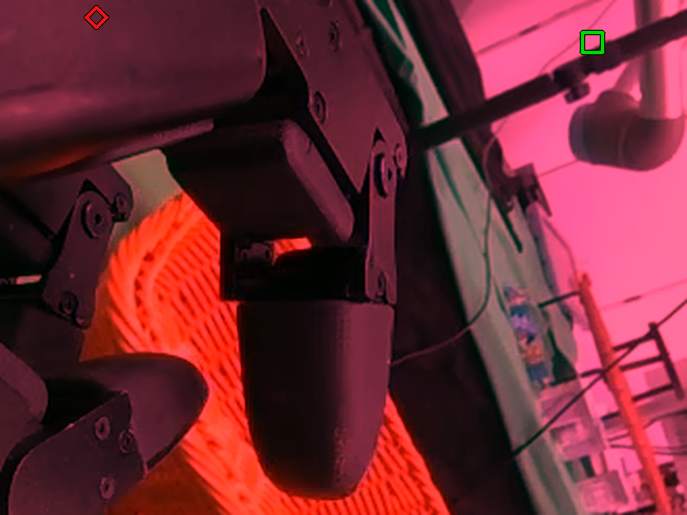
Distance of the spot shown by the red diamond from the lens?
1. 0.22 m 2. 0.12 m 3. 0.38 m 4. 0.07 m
4
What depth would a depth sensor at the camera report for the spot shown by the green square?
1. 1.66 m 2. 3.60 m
1
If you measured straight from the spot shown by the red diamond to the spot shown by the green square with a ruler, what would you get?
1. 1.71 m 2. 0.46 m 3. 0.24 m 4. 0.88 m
1
